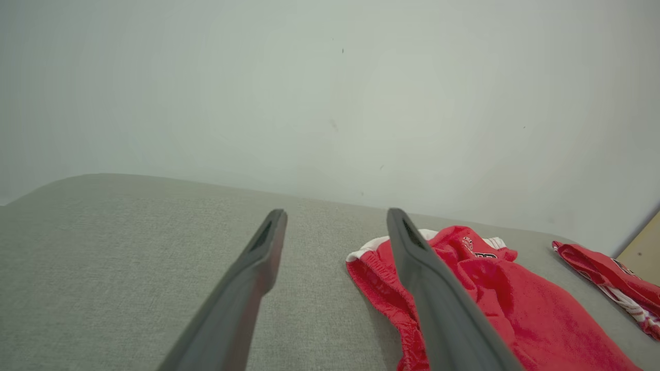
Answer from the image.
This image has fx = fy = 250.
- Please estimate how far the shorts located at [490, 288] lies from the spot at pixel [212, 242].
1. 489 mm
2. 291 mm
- 2. 291 mm
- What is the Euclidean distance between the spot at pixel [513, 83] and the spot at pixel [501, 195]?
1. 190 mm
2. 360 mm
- 2. 360 mm
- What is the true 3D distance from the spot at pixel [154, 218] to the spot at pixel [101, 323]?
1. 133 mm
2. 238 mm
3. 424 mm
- 1. 133 mm
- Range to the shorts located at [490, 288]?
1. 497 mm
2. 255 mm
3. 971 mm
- 2. 255 mm
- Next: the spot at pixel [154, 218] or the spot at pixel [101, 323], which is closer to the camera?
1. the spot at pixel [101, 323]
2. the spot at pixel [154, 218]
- 1. the spot at pixel [101, 323]
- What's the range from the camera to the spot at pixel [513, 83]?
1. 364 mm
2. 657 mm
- 2. 657 mm
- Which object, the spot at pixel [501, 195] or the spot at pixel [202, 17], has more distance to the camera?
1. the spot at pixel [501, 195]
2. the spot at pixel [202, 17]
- 1. the spot at pixel [501, 195]
